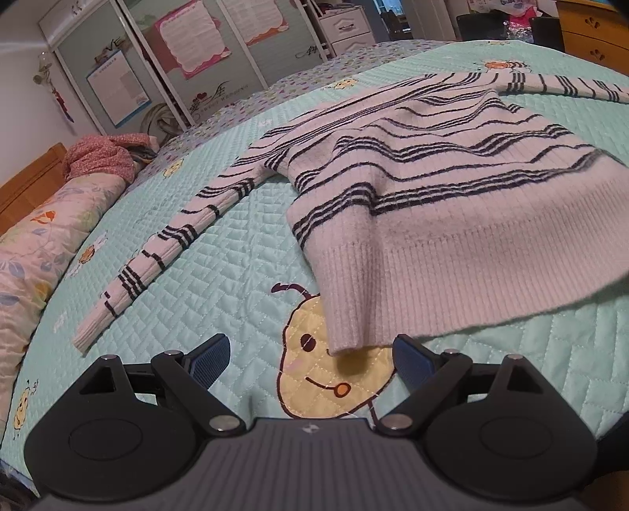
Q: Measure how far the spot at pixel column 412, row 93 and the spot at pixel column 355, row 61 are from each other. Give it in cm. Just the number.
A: 84.5
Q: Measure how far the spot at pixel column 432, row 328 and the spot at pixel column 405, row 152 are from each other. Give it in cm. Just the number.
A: 17.5
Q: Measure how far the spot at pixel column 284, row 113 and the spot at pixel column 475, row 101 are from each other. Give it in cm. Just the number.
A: 52.2
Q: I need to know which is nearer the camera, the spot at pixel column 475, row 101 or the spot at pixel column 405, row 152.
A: spot at pixel column 405, row 152
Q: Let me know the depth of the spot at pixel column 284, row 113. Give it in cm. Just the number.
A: 69.6
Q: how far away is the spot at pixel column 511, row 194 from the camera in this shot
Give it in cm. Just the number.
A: 16.1
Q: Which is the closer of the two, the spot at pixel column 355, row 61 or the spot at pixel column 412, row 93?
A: spot at pixel column 412, row 93
